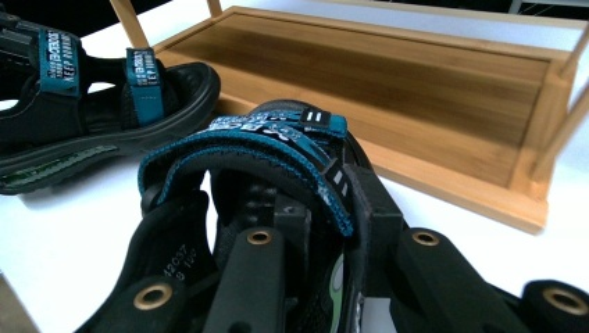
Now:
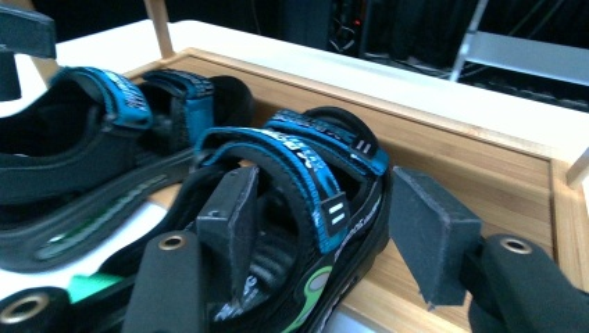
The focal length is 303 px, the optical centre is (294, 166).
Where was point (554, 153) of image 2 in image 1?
[557, 55]
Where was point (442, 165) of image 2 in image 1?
[445, 72]
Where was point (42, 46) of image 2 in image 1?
moved
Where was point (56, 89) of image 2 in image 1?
moved
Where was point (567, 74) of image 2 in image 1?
out of view
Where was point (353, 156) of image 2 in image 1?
moved
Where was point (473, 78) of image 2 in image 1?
hidden
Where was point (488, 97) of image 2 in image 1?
[508, 18]
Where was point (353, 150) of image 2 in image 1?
moved
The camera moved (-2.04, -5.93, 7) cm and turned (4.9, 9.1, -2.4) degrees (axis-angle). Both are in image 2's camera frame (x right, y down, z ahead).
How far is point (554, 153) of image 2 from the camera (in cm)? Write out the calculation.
Match in image 1: (557, 55)
Lens distortion: small
Without the rotation = (557, 55) rotated by (-4.9, -9.1, 2.4) degrees = (481, 103)
Shift in x = 481 - 554 = -73 px
Pixels from centre = 481 - 294 = 187 px
Depth = (focal length · move right - pixels from centre · move ahead) / shift = (303 · (-2.04) - 187 · 7) / (-73) = (-618.12 - 1309) / (-73) = -1927.12 / (-73) = 26.4 cm
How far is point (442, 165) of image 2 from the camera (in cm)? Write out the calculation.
Match in image 1: (445, 72)
Lens distortion: small
Without the rotation = (445, 72) rotated by (-4.9, -9.1, 2.4) degrees = (389, 110)
Shift in y = 110 - 165 = -55 px
Pixels from centre = 110 - 166 = -56 px
Depth = (focal length · move down - pixels from centre · move ahead) / shift = (303 · (-5.93) - (-56) · 7) / (-55) = (-1796.79 - (-392)) / (-55) = -1404.79 / (-55) = 25.5 cm
